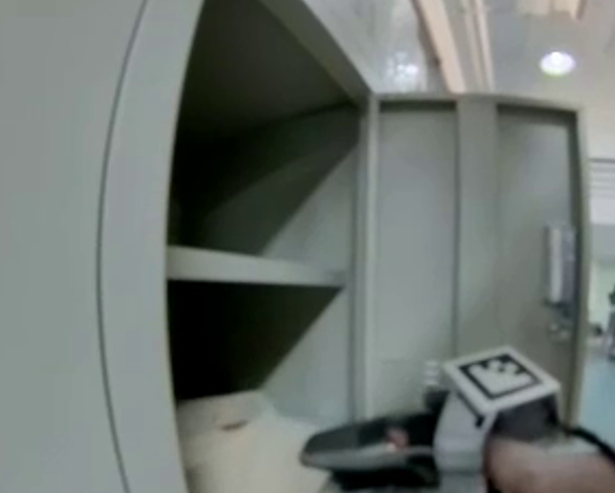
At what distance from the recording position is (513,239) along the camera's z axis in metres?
0.32

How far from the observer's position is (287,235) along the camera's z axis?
1.560ft

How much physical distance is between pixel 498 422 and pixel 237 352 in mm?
425

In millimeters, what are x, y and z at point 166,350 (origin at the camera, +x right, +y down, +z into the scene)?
(-68, 46, 147)

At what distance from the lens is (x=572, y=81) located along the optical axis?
165.00 inches

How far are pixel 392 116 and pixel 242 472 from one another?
1.308 ft

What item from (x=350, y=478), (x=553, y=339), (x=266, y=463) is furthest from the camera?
(x=553, y=339)

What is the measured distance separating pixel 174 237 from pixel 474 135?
50.6 cm

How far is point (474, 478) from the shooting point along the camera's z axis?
5.20 inches

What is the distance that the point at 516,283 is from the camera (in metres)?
0.31

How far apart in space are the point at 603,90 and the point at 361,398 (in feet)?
21.31

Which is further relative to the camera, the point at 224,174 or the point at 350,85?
the point at 224,174

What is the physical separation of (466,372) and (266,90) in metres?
0.38

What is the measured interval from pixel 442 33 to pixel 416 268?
4.75m

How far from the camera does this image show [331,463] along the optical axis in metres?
0.19

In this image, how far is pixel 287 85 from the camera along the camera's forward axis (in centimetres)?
38.6

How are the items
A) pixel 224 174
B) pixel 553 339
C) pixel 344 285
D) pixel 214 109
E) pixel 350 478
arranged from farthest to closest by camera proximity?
1. pixel 224 174
2. pixel 214 109
3. pixel 344 285
4. pixel 553 339
5. pixel 350 478

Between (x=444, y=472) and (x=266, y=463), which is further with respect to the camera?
(x=266, y=463)

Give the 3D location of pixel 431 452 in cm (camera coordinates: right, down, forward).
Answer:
(7.3, 12.7, 16.4)

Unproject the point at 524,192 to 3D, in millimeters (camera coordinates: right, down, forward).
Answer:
(238, -73, 322)

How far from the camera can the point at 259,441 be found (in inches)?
9.78

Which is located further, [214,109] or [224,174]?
[224,174]

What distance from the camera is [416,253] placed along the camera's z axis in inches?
13.76
